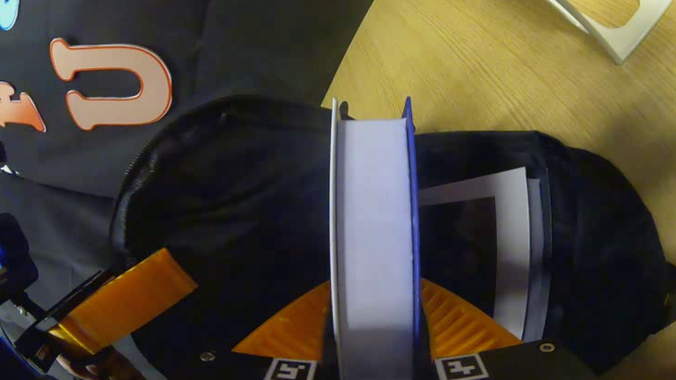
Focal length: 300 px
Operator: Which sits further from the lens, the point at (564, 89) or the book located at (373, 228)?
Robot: The point at (564, 89) lies farther out.
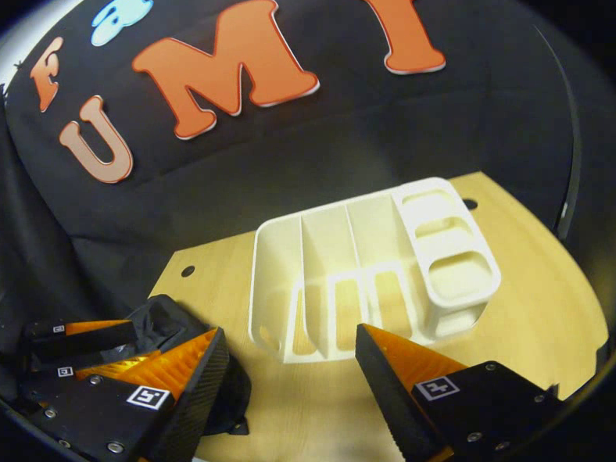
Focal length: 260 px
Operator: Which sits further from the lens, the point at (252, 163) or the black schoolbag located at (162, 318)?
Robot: The point at (252, 163) lies farther out.
